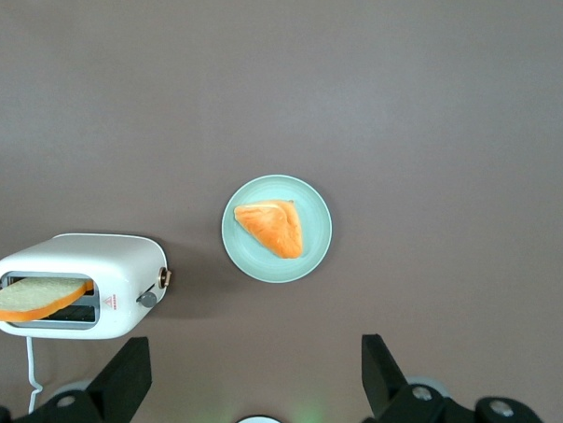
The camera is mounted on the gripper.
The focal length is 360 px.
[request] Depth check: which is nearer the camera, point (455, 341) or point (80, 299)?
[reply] point (80, 299)
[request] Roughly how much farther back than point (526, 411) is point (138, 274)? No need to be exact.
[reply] about 47 centimeters
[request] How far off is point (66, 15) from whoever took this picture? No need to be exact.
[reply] about 63 centimeters
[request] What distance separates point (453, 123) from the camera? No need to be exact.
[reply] about 65 centimeters
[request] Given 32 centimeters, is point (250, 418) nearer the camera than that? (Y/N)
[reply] N
